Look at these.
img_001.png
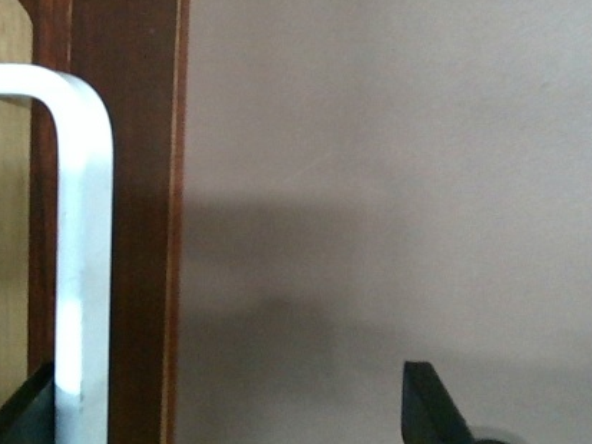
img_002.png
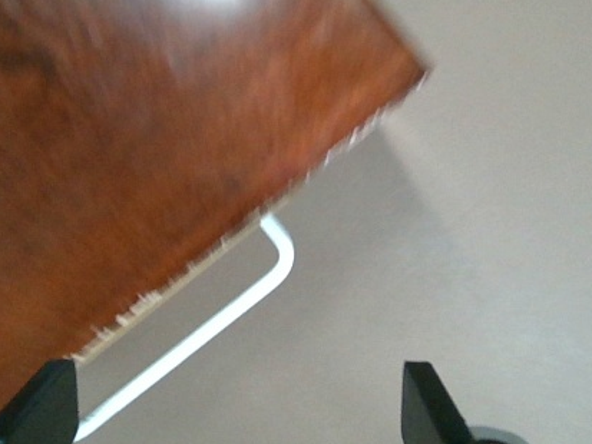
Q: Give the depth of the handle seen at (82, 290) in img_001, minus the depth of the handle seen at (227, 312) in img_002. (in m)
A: -0.316
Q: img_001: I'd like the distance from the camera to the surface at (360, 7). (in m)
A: 0.256
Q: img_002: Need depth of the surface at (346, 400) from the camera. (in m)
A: 0.451
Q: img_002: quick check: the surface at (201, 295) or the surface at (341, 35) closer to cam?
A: surface at (341, 35)
